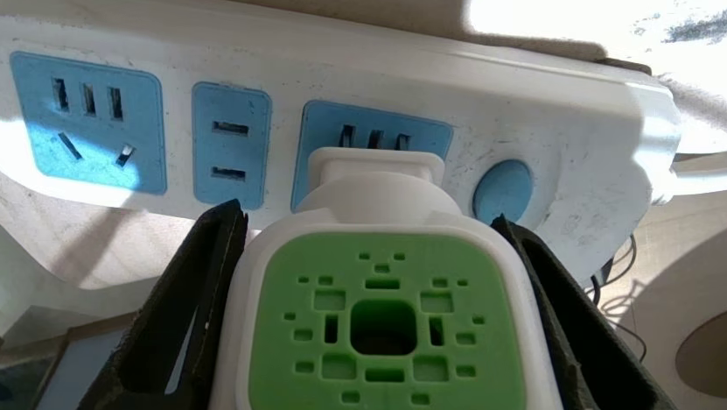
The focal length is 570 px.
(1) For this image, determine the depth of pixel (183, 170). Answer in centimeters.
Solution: 15.3
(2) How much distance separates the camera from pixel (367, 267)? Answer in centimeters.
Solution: 8.9
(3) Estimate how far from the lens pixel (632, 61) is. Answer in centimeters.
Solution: 15.9
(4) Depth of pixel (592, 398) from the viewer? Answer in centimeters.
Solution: 8.0
